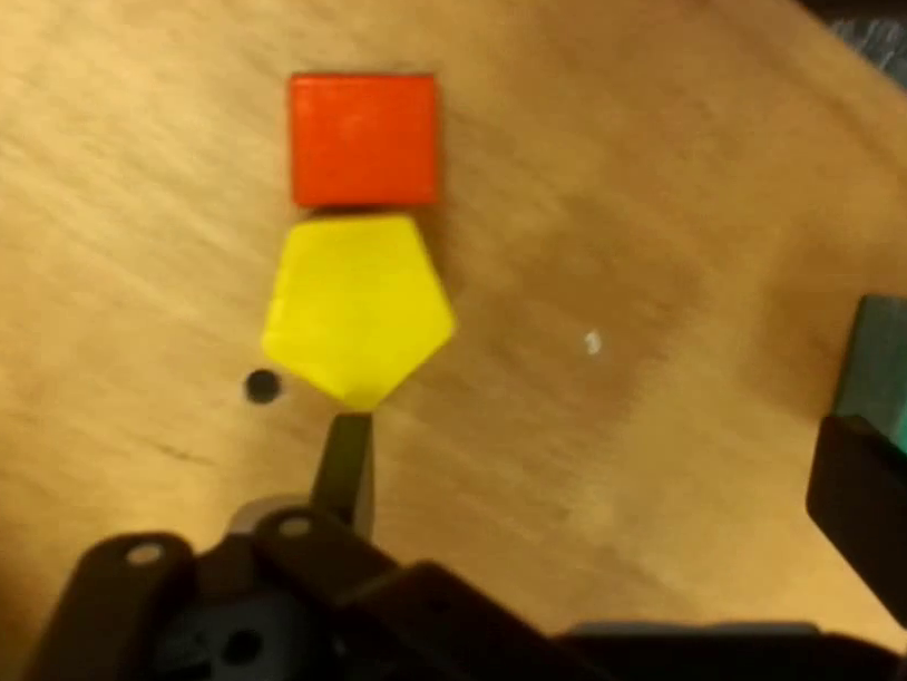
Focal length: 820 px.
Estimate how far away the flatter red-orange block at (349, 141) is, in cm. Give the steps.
Physical size ≈ 3.3 cm
Edge pixels: (290, 141), (439, 141)
Size in the image = 439 - 290 = 149 px
Distance from the camera = focal length × physical size / size in the image = 820 × 3.3 / 149 = 18.2 cm
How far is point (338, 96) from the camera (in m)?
0.18
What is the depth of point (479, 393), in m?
0.21
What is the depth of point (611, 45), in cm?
20.2
